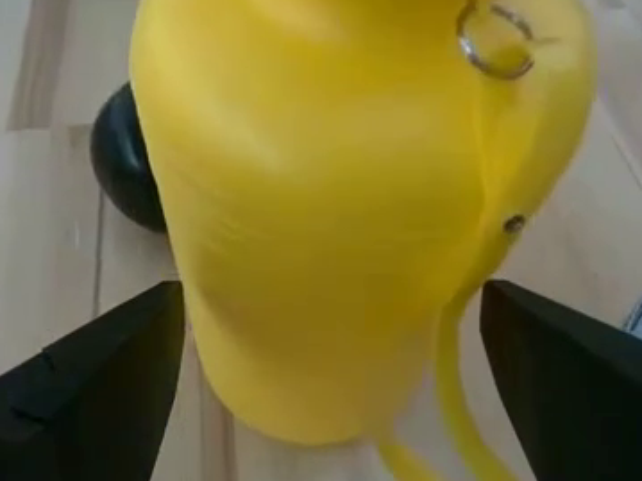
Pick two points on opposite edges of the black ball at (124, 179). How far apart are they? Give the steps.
Physical span ≈ 4.1 cm
Edge pixels: (105, 104), (136, 222)
Span in the image = √((136 − 105)² + (222 − 104)²) = 122 px
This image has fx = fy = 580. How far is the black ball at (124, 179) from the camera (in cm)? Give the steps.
Depth = focal length × physical span / span in the image = 580 × 4.1 / 122 = 19.5 cm
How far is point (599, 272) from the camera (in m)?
0.213
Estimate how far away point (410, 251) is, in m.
0.089
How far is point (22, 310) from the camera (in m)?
0.197
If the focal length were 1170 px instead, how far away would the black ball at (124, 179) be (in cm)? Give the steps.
Depth = focal length × physical span / span in the image = 1170 × 4.1 / 122 = 39.3 cm
